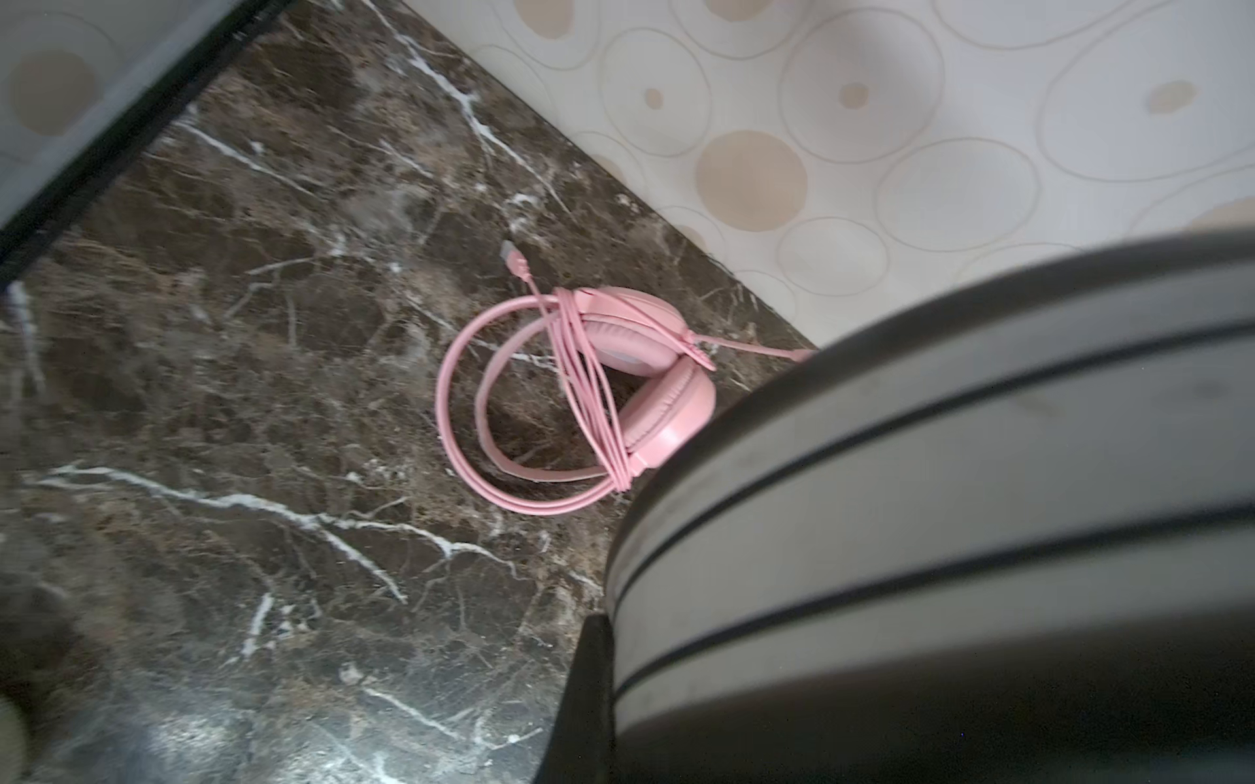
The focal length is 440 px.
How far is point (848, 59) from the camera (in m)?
0.291
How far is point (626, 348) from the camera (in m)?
0.353
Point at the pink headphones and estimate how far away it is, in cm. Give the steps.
Location: (616, 328)
Opposite edges: (571, 511), (649, 294)
Apparent size = sqrt((649 - 571)^2 + (511 - 294)^2) = 231 px
Real size: about 18.0 cm
Distance from the camera = focal length * real size / apparent size = 440 * 18.0 / 231 = 34.3 cm
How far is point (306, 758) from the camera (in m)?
0.312
